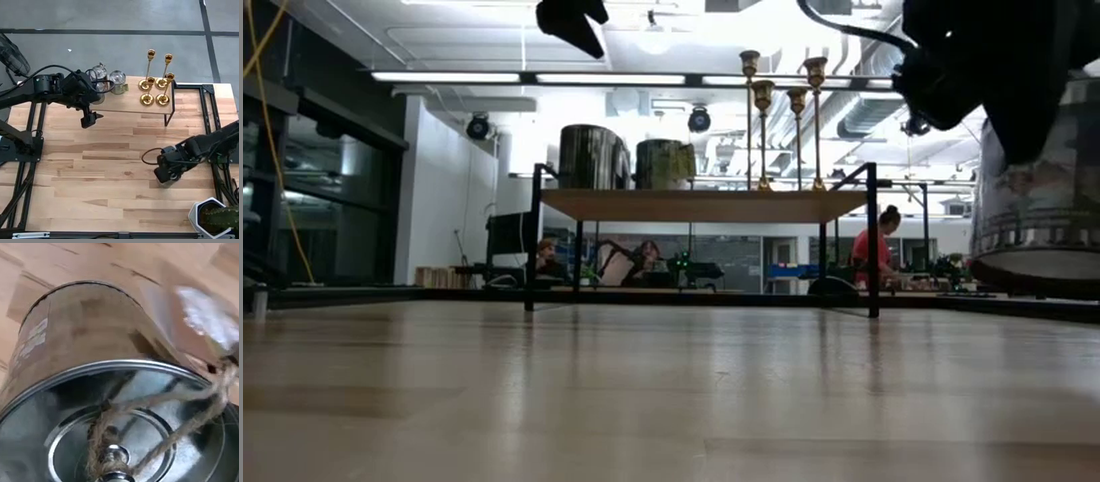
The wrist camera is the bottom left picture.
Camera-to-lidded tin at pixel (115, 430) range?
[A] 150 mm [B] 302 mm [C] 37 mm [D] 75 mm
[D] 75 mm
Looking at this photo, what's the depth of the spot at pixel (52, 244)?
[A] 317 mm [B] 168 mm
[B] 168 mm
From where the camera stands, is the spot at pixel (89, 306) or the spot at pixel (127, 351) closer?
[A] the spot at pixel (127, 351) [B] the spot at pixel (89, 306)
[A] the spot at pixel (127, 351)
